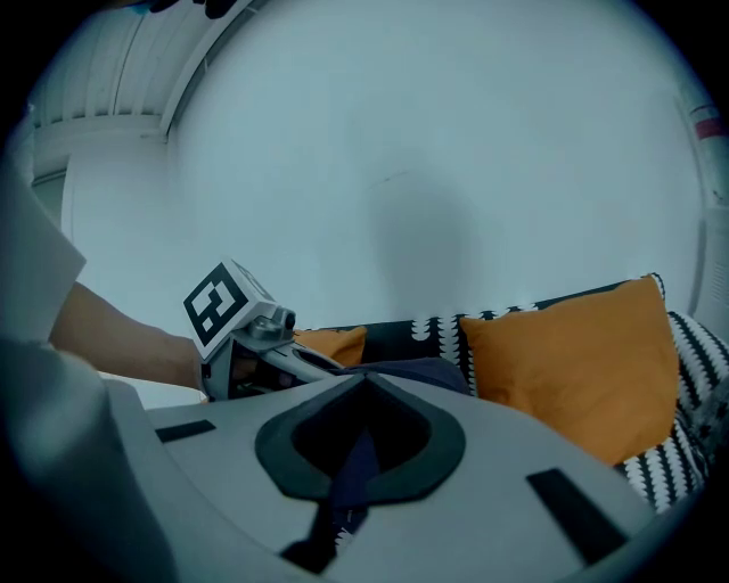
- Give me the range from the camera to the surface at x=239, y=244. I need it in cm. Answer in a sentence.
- From the lens, the surface at x=239, y=244 is about 68.0 cm away.
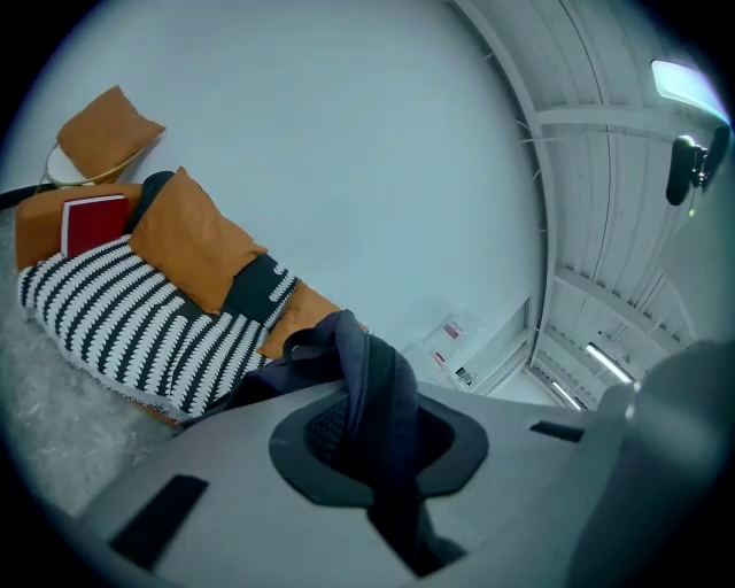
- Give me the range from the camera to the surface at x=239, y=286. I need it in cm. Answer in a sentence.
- From the lens, the surface at x=239, y=286 is about 71.2 cm away.
